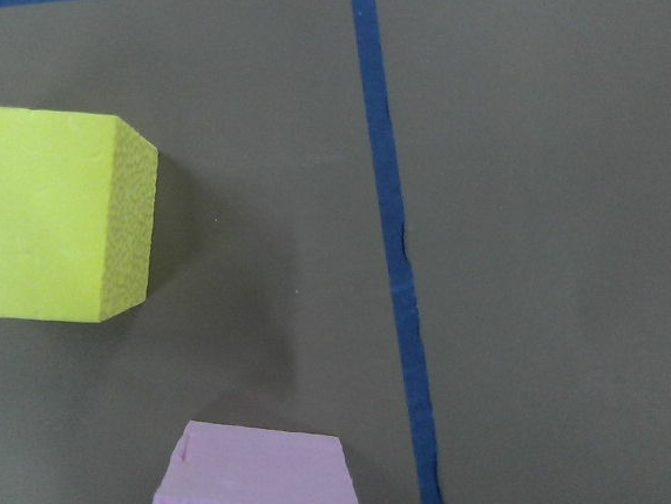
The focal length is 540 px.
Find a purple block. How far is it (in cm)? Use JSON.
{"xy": [226, 479], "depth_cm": 16.7}
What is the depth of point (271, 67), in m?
0.219
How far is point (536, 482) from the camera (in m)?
0.220
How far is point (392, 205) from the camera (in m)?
0.220
